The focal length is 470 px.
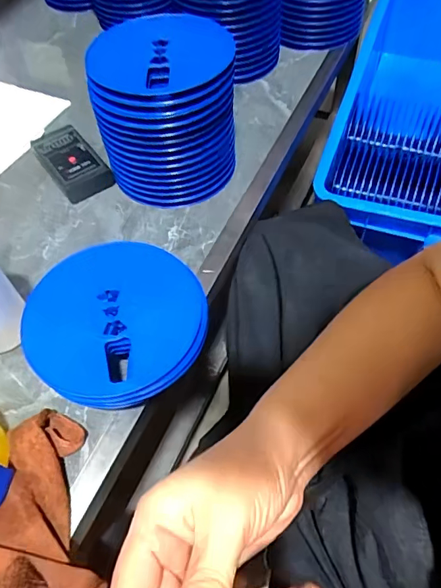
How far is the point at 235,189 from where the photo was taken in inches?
25.43

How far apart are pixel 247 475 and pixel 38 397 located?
326mm

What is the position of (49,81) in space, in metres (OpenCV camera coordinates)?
(-0.419, -0.520, 1.138)

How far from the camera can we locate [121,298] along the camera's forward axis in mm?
471

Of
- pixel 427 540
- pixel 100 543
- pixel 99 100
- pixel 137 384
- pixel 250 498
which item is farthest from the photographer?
pixel 99 100

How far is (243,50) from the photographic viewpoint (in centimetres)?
86.9

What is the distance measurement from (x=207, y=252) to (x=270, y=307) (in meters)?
0.106

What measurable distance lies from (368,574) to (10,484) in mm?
317

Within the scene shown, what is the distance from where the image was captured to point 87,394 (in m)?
0.416

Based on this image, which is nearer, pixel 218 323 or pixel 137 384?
pixel 137 384

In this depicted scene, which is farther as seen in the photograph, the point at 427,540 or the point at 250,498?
the point at 427,540

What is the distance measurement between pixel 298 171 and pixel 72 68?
0.588 metres

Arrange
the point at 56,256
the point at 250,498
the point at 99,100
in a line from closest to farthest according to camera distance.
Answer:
the point at 250,498 < the point at 99,100 < the point at 56,256

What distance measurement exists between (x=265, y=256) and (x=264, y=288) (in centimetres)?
4.1

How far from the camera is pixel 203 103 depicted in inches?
20.30

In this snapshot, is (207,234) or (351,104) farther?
(351,104)

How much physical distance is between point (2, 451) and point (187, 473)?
284 mm

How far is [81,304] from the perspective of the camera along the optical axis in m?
0.462

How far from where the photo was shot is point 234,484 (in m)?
0.230

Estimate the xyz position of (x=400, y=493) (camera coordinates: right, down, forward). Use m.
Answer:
(0.142, 0.157, 0.366)

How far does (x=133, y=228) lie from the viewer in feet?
2.007

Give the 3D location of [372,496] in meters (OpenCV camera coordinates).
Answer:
(0.125, 0.166, 0.381)

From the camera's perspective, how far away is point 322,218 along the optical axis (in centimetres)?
63.2
